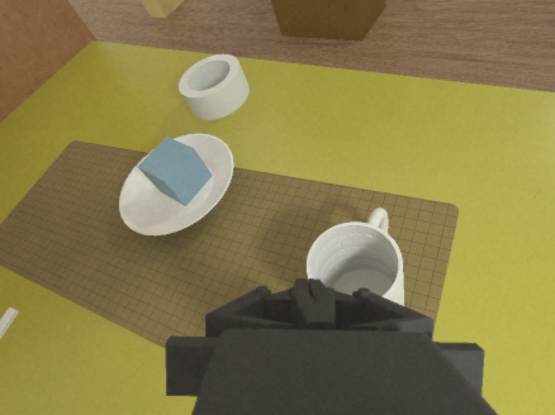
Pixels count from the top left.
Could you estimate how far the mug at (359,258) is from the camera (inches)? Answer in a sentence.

In camera coordinates, the mug at (359,258) has a depth of 14.1 in.

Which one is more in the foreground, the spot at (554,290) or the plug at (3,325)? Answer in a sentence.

Measured from the camera, the closer of the spot at (554,290) and the plug at (3,325) is the spot at (554,290).

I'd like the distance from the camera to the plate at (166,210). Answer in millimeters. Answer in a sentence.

Relative to the camera, the plate at (166,210) sits at a depth of 504 mm.

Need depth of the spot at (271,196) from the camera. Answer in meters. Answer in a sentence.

Seen from the camera, the spot at (271,196) lies at a depth of 0.469 m.

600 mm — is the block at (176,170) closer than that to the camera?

yes

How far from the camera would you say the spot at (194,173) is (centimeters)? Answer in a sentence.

The distance from the camera to the spot at (194,173) is 48.7 cm.

